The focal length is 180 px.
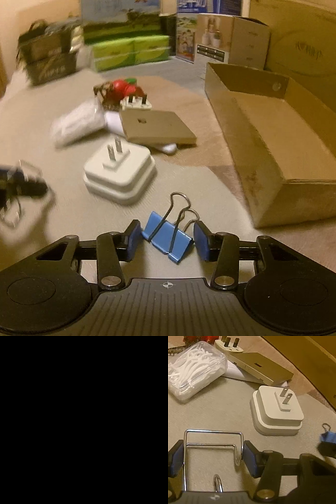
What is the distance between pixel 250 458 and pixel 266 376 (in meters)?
0.154

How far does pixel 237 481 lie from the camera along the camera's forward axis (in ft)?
0.562

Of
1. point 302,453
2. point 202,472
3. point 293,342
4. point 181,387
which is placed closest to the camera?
point 202,472

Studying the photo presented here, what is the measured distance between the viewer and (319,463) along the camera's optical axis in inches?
3.56

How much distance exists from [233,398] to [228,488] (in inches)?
4.97

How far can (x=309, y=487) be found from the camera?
0.068m

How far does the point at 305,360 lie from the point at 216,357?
184 mm

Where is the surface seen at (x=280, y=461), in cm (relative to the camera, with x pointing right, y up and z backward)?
(1.6, -2.3, -9.5)

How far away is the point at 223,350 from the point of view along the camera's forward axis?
271mm

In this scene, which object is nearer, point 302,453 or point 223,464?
point 223,464

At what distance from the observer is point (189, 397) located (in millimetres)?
212

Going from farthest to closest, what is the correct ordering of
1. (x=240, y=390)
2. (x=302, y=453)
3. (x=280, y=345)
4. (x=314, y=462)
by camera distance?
(x=280, y=345), (x=240, y=390), (x=302, y=453), (x=314, y=462)

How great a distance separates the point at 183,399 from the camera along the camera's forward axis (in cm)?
20.5

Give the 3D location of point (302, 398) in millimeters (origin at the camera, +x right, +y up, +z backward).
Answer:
(87, 35, -290)

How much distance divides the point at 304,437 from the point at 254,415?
0.256 feet

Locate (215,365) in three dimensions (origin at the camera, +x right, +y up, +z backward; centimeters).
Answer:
(-4.8, 7.3, -22.4)

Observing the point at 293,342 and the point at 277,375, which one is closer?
the point at 277,375

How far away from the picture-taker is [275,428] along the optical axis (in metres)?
0.210

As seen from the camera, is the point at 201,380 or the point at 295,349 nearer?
the point at 201,380

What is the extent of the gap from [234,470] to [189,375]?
12.8cm

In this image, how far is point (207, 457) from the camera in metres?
0.177

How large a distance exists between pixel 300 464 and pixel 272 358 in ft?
0.960

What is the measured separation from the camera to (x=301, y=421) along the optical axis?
230mm
